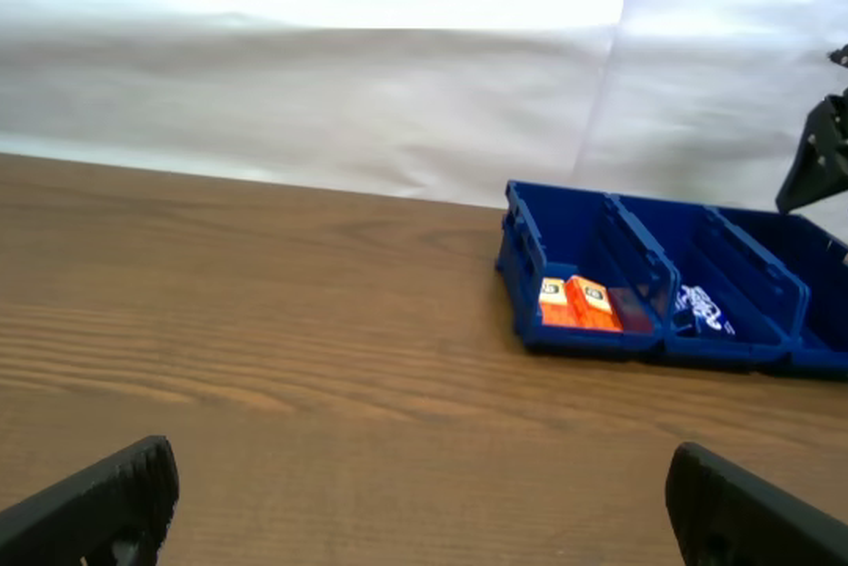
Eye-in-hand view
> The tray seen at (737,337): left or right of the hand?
Right.
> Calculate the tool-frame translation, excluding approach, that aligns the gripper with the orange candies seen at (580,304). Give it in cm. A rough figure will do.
13 cm right, 12 cm down.
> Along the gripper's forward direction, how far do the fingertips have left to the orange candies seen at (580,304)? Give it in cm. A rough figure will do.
About 29 cm.
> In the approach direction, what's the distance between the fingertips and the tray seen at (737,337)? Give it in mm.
About 287 mm.
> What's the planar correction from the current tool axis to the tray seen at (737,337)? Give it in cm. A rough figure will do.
26 cm right, 15 cm down.
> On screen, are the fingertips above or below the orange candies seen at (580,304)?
Below.
